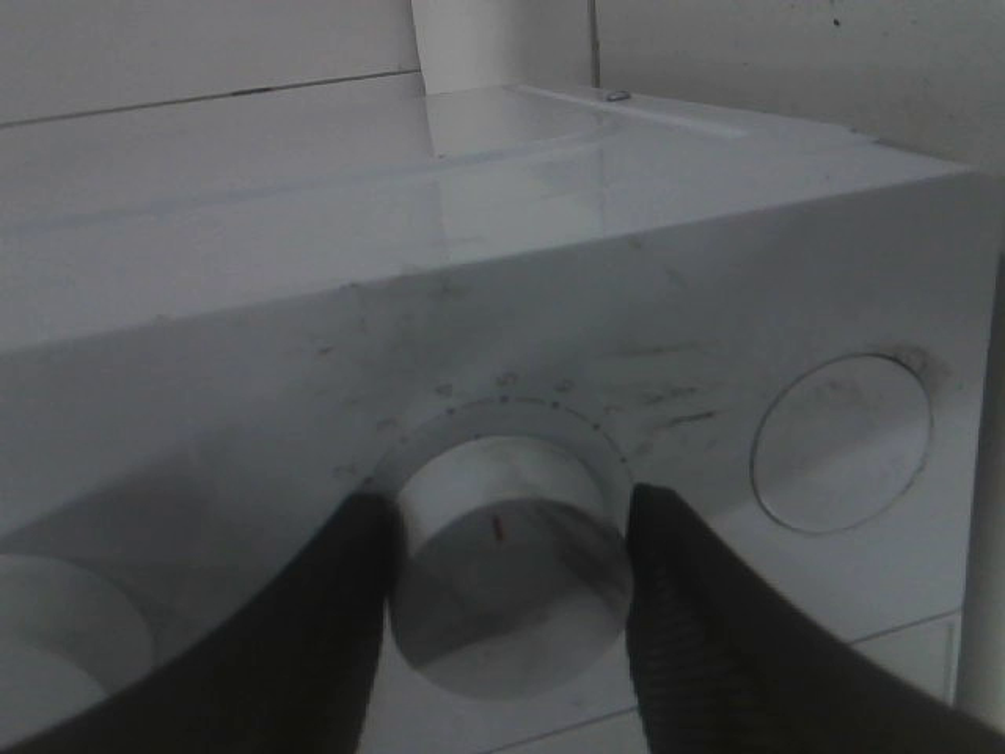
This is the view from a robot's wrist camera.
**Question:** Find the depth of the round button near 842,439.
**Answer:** 137 millimetres

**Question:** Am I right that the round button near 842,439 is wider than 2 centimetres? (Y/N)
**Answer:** Y

